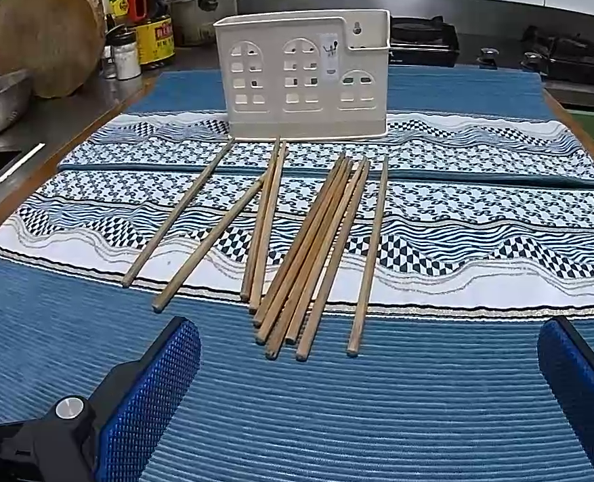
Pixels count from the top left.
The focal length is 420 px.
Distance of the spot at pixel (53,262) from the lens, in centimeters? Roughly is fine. 34
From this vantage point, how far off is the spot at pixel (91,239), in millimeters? 367
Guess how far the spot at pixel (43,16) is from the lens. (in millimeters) 726
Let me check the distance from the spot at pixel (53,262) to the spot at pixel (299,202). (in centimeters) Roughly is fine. 24
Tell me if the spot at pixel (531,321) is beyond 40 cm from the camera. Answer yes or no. no
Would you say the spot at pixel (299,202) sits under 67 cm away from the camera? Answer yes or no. yes
